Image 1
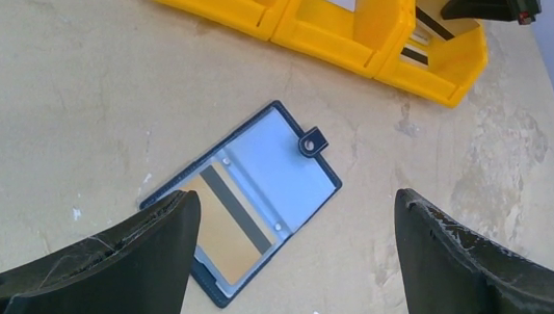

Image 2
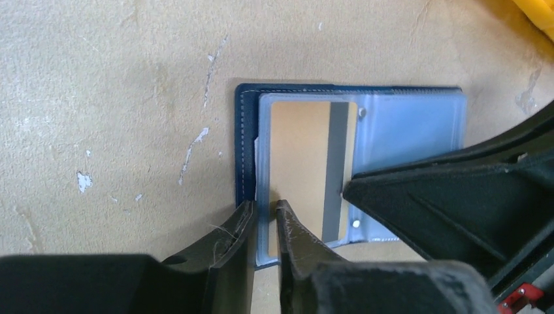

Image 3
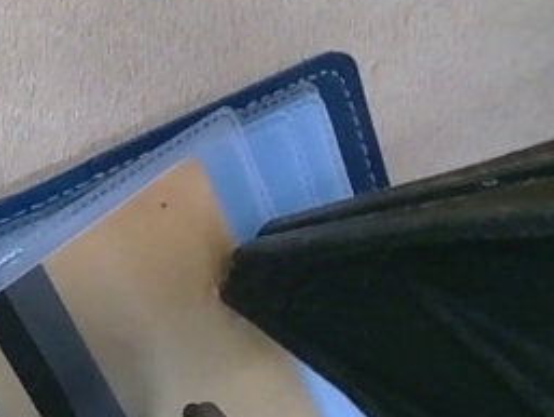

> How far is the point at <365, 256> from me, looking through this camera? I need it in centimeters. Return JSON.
{"estimate_cm": 14.2}
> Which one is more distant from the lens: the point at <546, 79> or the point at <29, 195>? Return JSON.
{"estimate": "point at <546, 79>"}
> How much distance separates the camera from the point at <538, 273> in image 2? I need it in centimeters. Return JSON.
{"estimate_cm": 11.6}
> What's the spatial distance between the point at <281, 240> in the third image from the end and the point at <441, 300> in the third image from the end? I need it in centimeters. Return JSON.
{"estimate_cm": 30.1}
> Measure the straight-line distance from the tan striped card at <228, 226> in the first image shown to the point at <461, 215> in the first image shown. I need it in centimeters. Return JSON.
{"estimate_cm": 29.0}
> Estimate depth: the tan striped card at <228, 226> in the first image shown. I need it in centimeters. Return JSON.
{"estimate_cm": 37.0}
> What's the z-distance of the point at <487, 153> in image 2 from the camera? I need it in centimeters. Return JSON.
{"estimate_cm": 14.0}
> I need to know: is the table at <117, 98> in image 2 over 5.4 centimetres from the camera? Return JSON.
{"estimate": true}
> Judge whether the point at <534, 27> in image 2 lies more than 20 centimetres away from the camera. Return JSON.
{"estimate": true}
